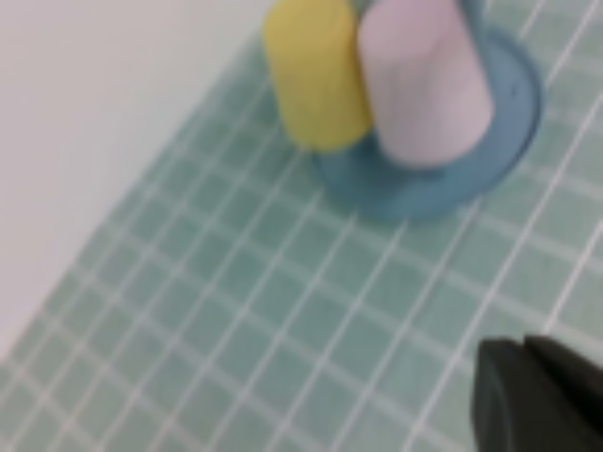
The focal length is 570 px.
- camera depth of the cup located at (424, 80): 333 mm
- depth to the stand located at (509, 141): 425 mm
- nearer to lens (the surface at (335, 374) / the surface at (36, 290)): the surface at (335, 374)
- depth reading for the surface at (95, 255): 498 mm
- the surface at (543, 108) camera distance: 427 mm
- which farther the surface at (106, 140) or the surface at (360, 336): the surface at (106, 140)
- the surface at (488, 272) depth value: 384 mm
